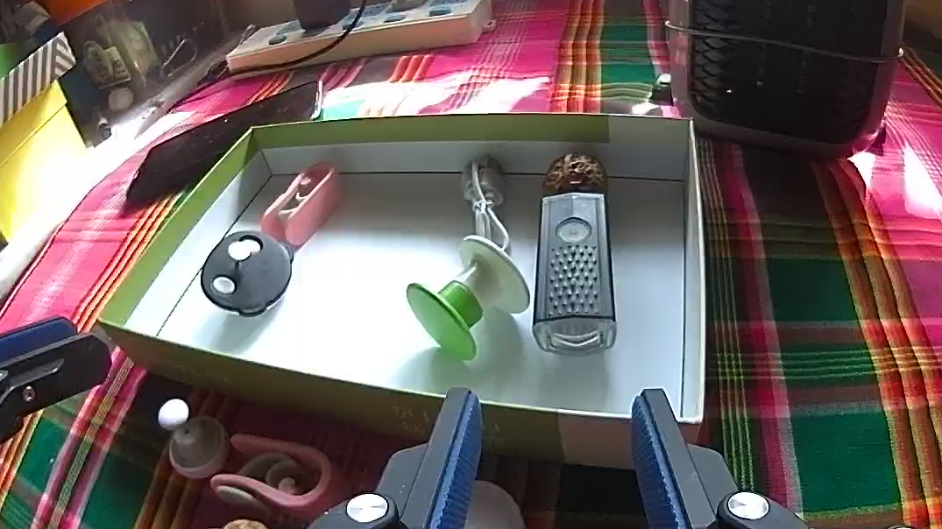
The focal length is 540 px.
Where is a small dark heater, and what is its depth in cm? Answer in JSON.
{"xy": [788, 19], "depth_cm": 21.1}
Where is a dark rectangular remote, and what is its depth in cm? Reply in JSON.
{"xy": [573, 273], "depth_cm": 18.5}
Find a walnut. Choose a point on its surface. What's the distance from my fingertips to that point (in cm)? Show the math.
Where the fingertips would meet: pixel (555, 416), depth ≈ 12.9 cm
Walnut: pixel (575, 172), depth ≈ 22.4 cm
Ahead = object depth − fingertip depth = 22.4 − 12.9 = 9.5 cm
Right of the fingertips ≈ 0.9 cm
Down from the fingertips ≈ -7.6 cm
Straight-line distance = √(ahead² + right² + down²) = √(9.5² + 0.9² + (-7.6)²) = 12.2 cm
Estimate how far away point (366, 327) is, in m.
0.206
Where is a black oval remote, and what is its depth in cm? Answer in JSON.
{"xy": [246, 273], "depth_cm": 21.0}
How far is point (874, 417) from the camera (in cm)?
15.8
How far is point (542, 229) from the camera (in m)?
0.204
